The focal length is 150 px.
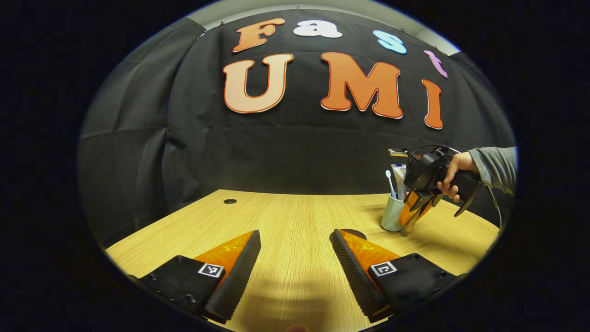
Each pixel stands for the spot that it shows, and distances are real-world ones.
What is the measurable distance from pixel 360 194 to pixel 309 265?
492 mm

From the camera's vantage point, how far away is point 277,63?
0.429 metres

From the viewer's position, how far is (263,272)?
21.1 centimetres

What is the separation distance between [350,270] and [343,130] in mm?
536

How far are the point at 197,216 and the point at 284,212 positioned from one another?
0.306 m

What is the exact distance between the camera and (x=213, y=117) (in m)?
0.523

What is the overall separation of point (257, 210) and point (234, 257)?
423mm

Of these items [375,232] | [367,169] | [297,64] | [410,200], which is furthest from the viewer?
[367,169]

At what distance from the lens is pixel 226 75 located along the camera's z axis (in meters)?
0.457

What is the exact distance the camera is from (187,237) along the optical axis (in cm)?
27.2

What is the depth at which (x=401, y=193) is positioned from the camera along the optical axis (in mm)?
308

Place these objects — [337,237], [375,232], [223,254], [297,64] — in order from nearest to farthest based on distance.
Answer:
[223,254]
[337,237]
[375,232]
[297,64]

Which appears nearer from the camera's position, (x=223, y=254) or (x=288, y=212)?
(x=223, y=254)

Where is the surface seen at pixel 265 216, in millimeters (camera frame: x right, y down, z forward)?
(-93, 171, 448)

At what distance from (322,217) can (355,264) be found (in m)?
0.392

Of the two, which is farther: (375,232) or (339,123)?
(339,123)

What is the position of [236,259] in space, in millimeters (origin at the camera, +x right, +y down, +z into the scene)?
(-42, 73, 83)

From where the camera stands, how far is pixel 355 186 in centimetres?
61.5

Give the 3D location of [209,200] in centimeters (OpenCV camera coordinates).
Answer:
(-36.2, 14.6, 54.4)

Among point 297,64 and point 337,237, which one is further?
point 297,64

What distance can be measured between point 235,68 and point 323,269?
801 millimetres

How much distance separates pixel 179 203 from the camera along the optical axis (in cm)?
52.2

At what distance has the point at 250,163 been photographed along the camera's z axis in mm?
591
